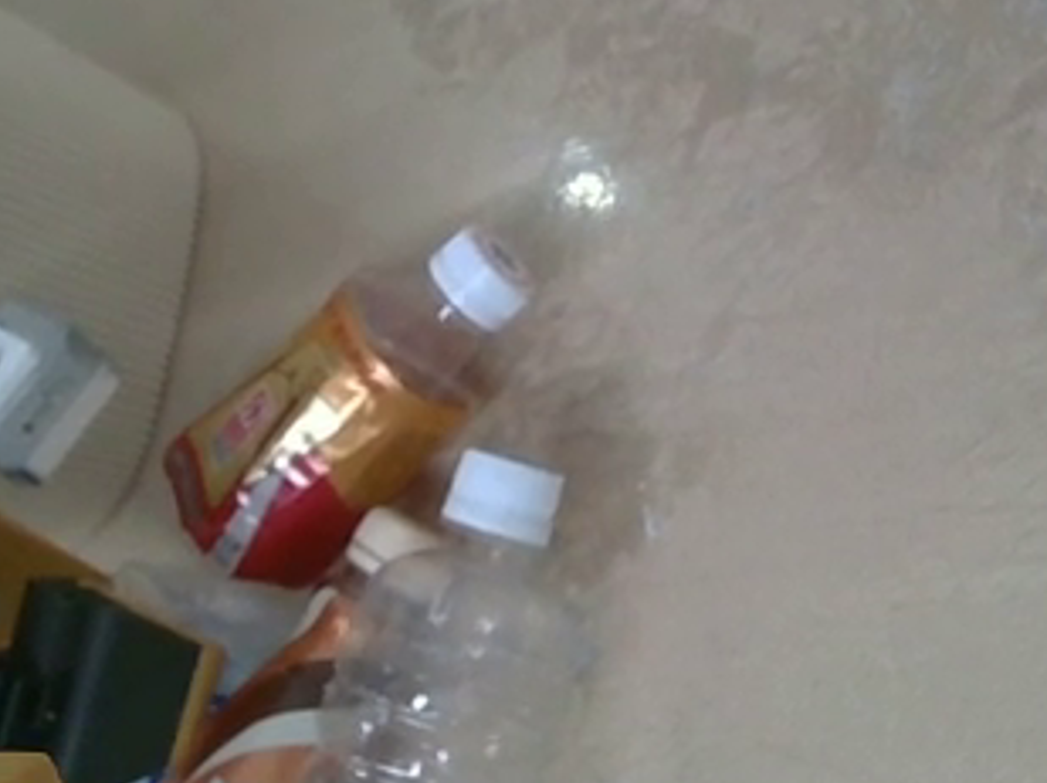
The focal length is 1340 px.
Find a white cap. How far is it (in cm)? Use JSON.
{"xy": [499, 496], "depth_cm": 36.6}
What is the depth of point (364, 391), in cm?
39.6
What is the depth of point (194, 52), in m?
0.589
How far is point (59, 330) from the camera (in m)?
0.359
